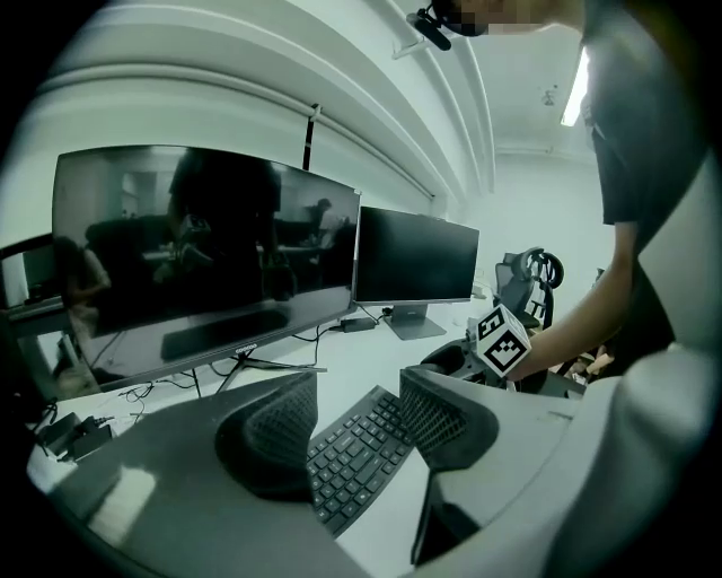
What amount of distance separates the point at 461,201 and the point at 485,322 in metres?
2.986

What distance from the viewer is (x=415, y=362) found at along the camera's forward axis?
0.465 meters

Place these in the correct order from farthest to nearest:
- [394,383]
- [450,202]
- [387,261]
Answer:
[450,202], [387,261], [394,383]

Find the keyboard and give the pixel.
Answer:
(362, 452)

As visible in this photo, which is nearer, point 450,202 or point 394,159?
point 394,159

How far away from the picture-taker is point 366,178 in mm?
1044

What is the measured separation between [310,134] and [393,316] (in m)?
0.981

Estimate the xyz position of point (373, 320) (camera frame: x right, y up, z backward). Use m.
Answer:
(0.053, -0.128, -0.666)

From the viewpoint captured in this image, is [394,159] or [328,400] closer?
[328,400]

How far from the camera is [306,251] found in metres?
0.363

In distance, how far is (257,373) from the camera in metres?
0.363

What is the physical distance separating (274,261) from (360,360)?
346 mm

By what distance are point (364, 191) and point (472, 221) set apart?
2.318m

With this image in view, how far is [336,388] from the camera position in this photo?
1.169 ft

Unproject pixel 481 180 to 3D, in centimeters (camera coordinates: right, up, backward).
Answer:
(152.3, 136.4, -167.7)

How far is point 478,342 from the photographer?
230 millimetres

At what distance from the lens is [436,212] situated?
192.8cm

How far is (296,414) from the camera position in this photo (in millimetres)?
71
